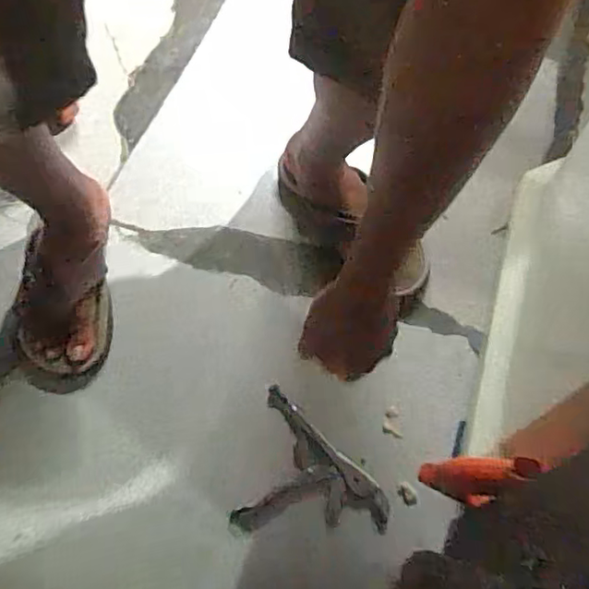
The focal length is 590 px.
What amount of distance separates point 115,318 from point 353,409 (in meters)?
0.316

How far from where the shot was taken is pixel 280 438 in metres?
0.670

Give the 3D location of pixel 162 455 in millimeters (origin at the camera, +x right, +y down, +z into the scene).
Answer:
(-152, 185, 677)

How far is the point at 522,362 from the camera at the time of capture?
0.620 m

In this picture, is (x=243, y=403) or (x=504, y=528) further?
(x=243, y=403)

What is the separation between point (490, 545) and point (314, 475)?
0.686 feet

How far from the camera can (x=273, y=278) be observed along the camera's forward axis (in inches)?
30.65

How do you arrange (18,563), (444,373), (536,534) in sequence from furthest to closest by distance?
(444,373) > (18,563) > (536,534)

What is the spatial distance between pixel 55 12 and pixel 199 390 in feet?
1.427

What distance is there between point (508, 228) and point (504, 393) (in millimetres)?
266

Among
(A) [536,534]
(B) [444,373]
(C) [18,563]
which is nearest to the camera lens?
(A) [536,534]

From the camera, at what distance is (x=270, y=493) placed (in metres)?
0.644

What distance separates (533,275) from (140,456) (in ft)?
1.645

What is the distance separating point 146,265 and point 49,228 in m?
0.128

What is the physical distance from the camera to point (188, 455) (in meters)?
0.677

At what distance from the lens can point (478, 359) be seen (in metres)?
0.716

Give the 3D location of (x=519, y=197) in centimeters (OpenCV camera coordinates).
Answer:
(30.1, -13.0, 78.6)

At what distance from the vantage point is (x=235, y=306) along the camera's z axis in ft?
2.449

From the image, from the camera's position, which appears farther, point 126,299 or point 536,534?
point 126,299

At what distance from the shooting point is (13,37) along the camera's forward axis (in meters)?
0.402

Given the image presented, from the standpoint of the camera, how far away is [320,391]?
2.288 ft

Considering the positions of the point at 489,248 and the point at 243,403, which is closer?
the point at 243,403

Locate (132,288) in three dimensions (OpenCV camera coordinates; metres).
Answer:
(-0.208, -0.008, 0.759)
